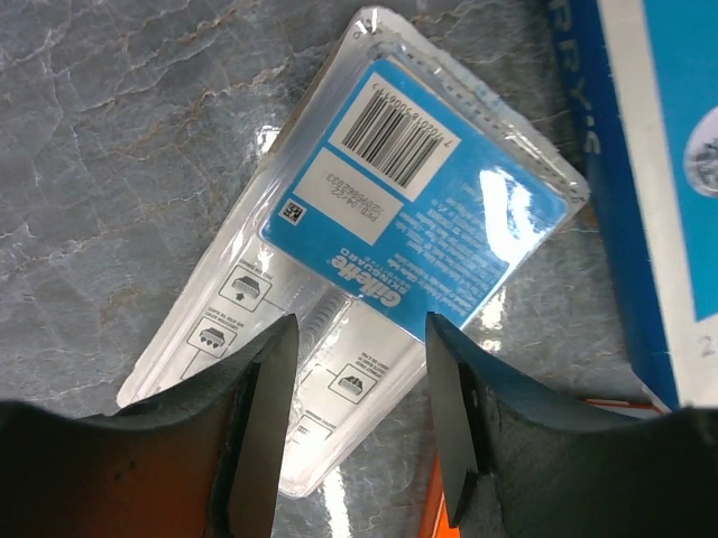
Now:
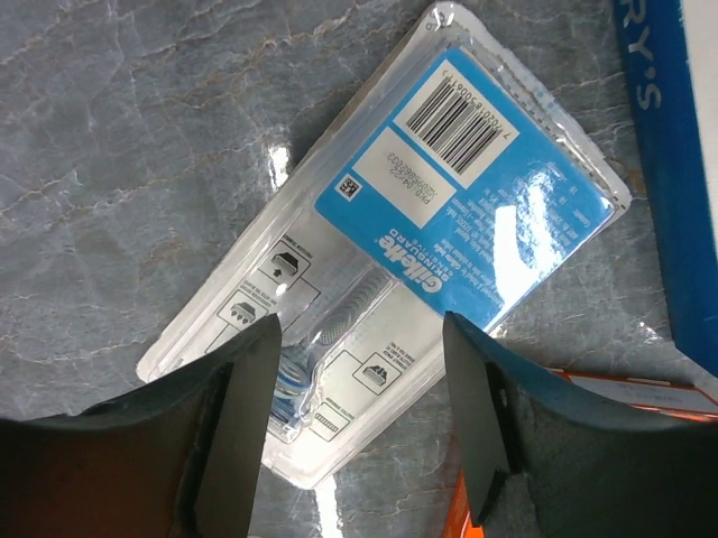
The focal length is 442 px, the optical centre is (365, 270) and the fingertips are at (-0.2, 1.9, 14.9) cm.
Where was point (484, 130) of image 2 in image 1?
[423, 141]
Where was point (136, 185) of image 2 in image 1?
[89, 236]
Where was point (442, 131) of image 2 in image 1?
[380, 146]
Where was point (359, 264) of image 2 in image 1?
[315, 285]
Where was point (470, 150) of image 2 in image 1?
[412, 162]
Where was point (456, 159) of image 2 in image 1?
[398, 173]
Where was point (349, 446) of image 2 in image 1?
[335, 454]
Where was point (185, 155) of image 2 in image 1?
[135, 205]
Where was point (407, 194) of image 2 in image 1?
[353, 213]
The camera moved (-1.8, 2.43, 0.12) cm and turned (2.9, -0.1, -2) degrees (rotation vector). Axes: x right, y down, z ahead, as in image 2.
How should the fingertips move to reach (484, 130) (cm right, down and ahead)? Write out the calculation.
Match in image 1: (423, 141)
Lens distortion: small
Without the rotation = (423, 141) rotated by (-2.9, 0.1, 2) degrees = (427, 167)
Shift in x = 427 − 484 = -57 px
Pixels from centre = 427 − 365 = 62 px
Depth = (focal length × move right − pixels from centre × move ahead) / shift = (442 × (-1.8) − 62 × 0.12) / (-57) = (-795.6 − 7.44) / (-57) = -803.04 / (-57) = 14.1 cm
Right of the camera = (x − centre x) × depth / focal length = (484 − 365) × 14.1 / 442 = 3.8 cm
Down from the camera = (y − centre y) × depth / focal length = (130 − 270) × 14.1 / 442 = -4.5 cm
Offset = (right, down, depth) − fingertips = (3.8, -4.5, 14.1) − (-0.2, 1.9, 14.9) = (4.0, -6.4, -0.8) cm
Would closing now pinch that exact spot? no
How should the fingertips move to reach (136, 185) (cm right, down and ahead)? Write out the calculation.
Match in image 1: (89, 236)
Lens distortion: small
Without the rotation = (89, 236) rotated by (-2.9, 0.1, 2) degrees = (92, 249)
Shift in y = 249 − 185 = 64 px
Pixels from centre = 249 − 270 = -21 px
Depth = (focal length × move down − pixels from centre × move ahead) / shift = (442 × 2.43 − (-21) × 0.12) / 64 = (1074.06 − (-2.52)) / 64 = 1076.58 / 64 = 16.8 cm
Right of the camera ≈ -8.9 cm
Down from the camera ≈ -3.3 cm
Offset = (right, down, depth) − fingertips = (-8.9, -3.3, 16.8) − (-0.2, 1.9, 14.9) = (-8.7, -5.2, 1.9) cm
Would closing now pinch that exact spot? no
